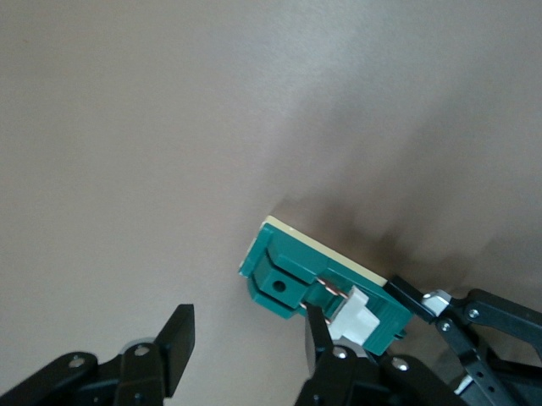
As the crow flies, point (182, 106) to the white slider at (356, 317) is 18.8cm.
From where the picture was taken, the white slider at (356, 317) is about 20.8cm away.
distance from point (363, 271) to point (234, 104) is roughly 15.1cm
The distance between the lens and point (234, 104) is 22.9cm.
Point (425, 186) and point (246, 240) sit about 13.4cm from each other.
